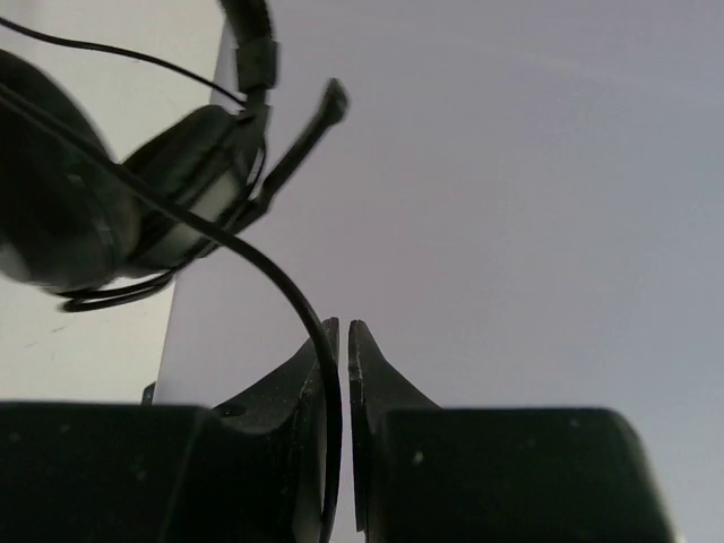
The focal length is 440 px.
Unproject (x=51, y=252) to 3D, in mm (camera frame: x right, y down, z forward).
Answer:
(-116, -10, 164)

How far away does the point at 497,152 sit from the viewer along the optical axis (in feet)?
2.036

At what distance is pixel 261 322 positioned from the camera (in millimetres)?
721

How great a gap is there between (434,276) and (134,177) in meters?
0.529

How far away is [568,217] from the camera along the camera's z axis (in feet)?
2.035

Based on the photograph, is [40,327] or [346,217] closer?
[40,327]

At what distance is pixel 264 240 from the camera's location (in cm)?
69.8

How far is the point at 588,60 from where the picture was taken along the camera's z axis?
58.4 cm

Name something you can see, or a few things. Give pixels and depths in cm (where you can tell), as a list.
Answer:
- thin dark cord (266, 266)
- rounded ear cups (68, 215): 16.1 cm
- slim boom stalk (311, 141): 22.0 cm

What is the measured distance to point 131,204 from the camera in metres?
0.180

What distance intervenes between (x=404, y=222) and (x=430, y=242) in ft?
0.160

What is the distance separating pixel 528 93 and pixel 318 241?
1.194 ft

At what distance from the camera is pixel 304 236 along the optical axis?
0.686 meters

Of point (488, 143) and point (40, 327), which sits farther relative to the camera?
point (488, 143)

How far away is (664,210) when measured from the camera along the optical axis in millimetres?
601

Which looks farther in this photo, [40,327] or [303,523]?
[40,327]

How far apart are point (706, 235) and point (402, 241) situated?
1.366ft

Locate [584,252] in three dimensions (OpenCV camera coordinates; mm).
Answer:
(315, -36, 625)
